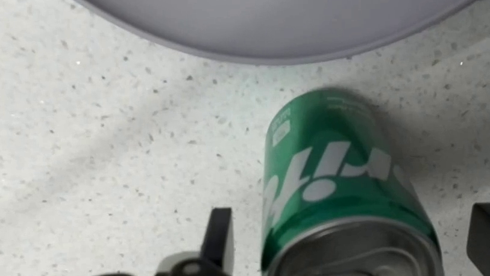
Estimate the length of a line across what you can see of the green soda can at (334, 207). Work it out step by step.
True size: about 5.1 cm
Edges: (263, 217), (416, 197)
Size in pixels = sqrt((416 - 263)^2 + (217 - 197)^2) = 154 px
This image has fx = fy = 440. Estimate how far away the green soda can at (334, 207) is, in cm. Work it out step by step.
Depth = focal length * true size / size in pixels = 440 * 5.1 / 154 = 14.6 cm
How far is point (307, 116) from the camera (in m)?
0.18
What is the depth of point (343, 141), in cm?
16.2
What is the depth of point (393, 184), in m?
0.14
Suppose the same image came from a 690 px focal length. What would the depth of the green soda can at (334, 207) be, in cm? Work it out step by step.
Depth = focal length * true size / size in pixels = 690 * 5.1 / 154 = 22.9 cm
